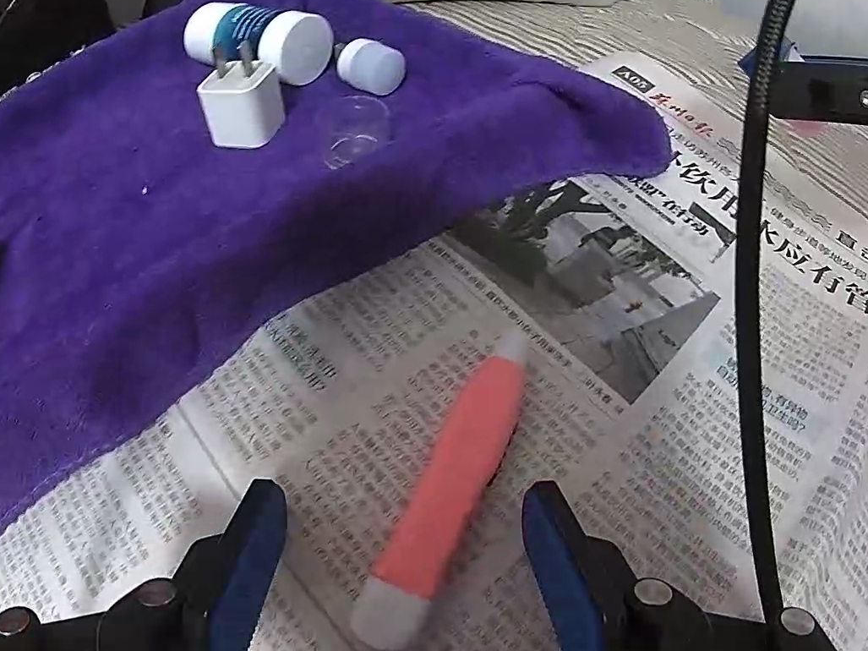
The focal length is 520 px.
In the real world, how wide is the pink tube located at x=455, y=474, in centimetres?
1.5 centimetres
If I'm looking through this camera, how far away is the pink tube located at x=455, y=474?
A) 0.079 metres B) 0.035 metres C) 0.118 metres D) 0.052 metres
C)
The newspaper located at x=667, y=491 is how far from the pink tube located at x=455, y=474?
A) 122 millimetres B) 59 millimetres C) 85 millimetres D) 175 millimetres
B)
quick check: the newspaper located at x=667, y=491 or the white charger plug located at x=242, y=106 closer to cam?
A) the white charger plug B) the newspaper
B)
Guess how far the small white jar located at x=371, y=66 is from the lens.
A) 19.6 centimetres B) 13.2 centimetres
A)
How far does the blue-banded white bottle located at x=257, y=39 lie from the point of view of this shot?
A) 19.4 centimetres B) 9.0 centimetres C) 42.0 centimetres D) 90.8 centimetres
A)
